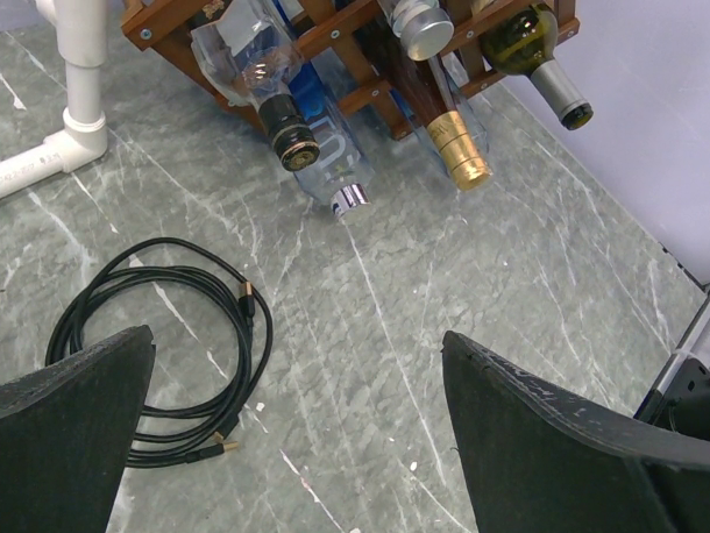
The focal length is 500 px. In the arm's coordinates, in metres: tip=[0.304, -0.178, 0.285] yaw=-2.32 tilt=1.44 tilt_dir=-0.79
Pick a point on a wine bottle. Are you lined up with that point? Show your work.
Wine bottle: at (247, 55)
Where the gripper would land if lowered straight down: (195, 485)
Gap right in the picture ~ -0.018 m, after correcting for the viewing angle (in raw pixels, the point is right of the landing spot)
Gap up in the picture ~ 0.262 m
Picture right, in the arm's axes = (cos(yaw), sin(yaw)) = (cos(-2.32), sin(-2.32)) = (-0.681, -0.732)
Picture up, in the arm's axes = (-sin(yaw), cos(yaw)) = (0.732, -0.681)
Move = gap right * picture right + gap up * picture up = -0.018 * (-0.681, -0.732) + 0.262 * (0.732, -0.681) = (0.204, -0.165) m
New position = tip + move = (0.304, -0.178) + (0.204, -0.165) = (0.508, -0.343) m
Length of the move = sqrt(0.204**2 + (-0.165)**2) = 0.262 m
Lined up (within 0.02 m)? 0.262 >= 0.02, so no
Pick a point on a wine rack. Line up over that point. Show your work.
Wine rack: at (155, 22)
Where the gripper would land if lowered straight down: (195, 485)
Gap right in the picture ~ -0.082 m
Gap up in the picture ~ 0.263 m
Picture right, in the arm's axes = (cos(yaw), sin(yaw)) = (cos(-2.32), sin(-2.32)) = (-0.681, -0.732)
Picture up, in the arm's axes = (-sin(yaw), cos(yaw)) = (0.732, -0.681)
Move = gap right * picture right + gap up * picture up = -0.082 * (-0.681, -0.732) + 0.263 * (0.732, -0.681) = (0.248, -0.119) m
New position = tip + move = (0.304, -0.178) + (0.248, -0.119) = (0.552, -0.297) m
Length of the move = sqrt(0.248**2 + (-0.119)**2) = 0.275 m
Already lined up (within 0.02 m)? 0.275 >= 0.02, so no
